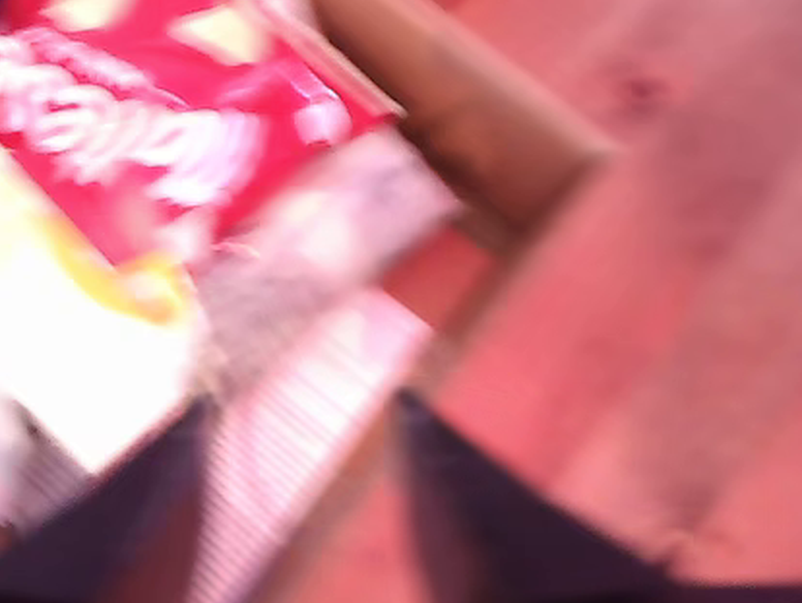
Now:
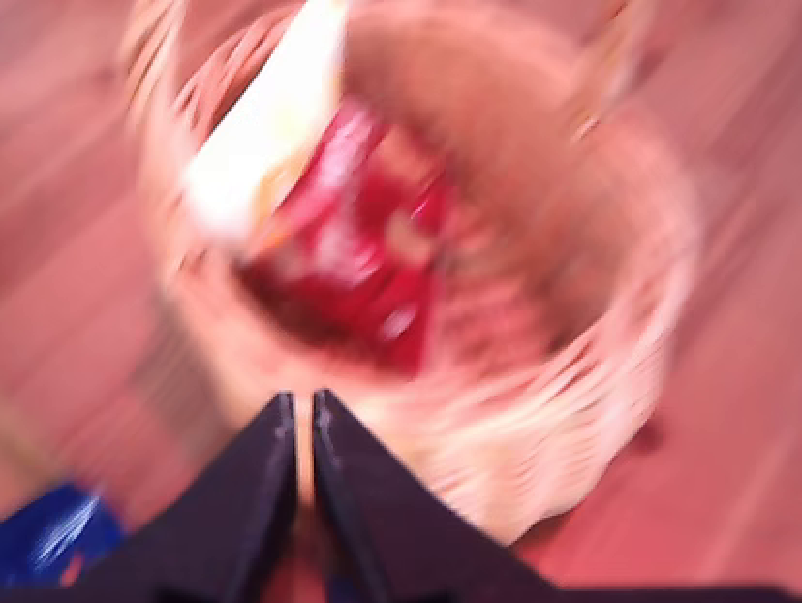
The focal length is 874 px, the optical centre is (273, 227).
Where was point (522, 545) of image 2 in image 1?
out of view
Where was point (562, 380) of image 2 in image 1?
out of view
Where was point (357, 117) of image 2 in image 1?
out of view
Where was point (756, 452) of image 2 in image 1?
out of view
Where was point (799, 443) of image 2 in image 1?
out of view
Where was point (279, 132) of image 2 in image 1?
out of view
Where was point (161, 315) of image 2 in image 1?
out of view
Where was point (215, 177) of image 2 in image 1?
out of view
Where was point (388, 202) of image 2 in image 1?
out of view
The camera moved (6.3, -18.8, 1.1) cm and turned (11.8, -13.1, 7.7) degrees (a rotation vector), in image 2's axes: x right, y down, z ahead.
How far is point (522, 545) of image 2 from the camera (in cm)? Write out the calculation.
Match in image 1: out of view, so can't triangulate
Depth by eye ≈ 35.7 cm
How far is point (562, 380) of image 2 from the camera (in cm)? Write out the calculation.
Match in image 1: out of view, so can't triangulate
Depth by eye ≈ 27.2 cm
